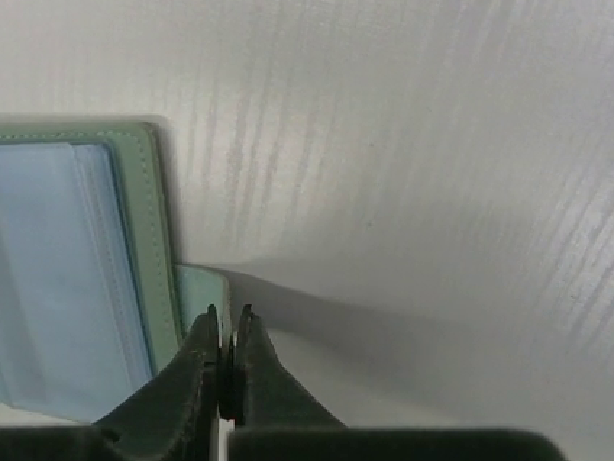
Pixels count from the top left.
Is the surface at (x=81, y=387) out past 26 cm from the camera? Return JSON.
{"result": false}
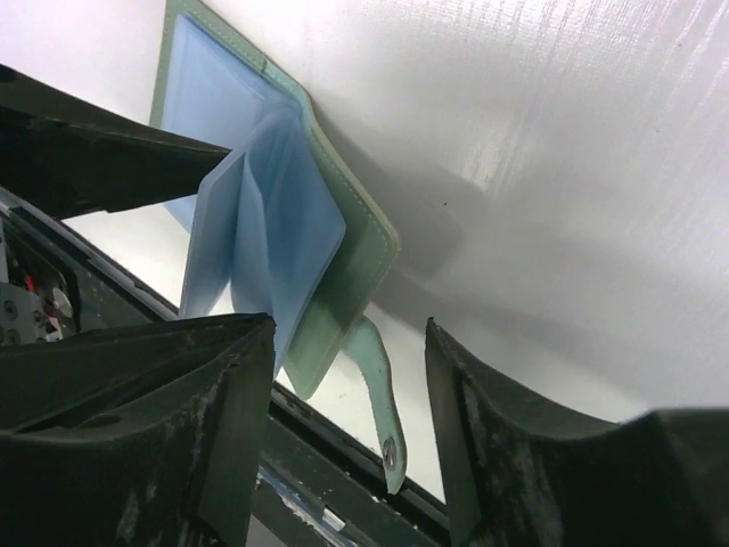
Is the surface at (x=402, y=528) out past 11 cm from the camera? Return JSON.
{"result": true}
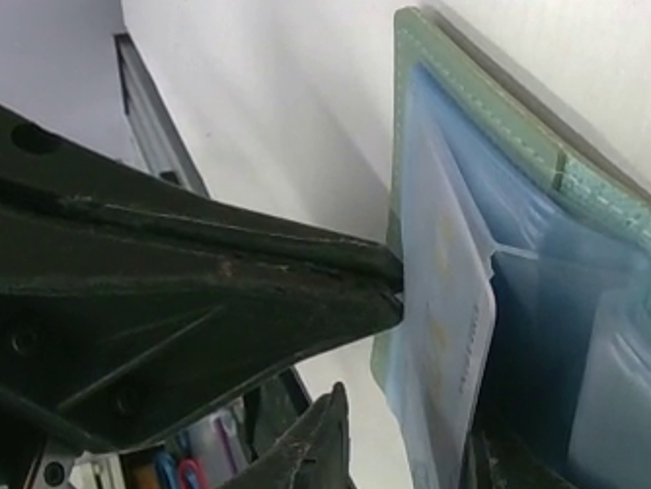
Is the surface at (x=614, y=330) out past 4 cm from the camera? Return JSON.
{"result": true}
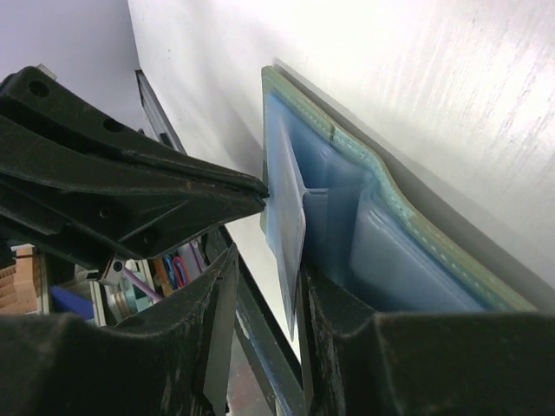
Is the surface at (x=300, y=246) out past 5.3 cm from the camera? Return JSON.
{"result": true}
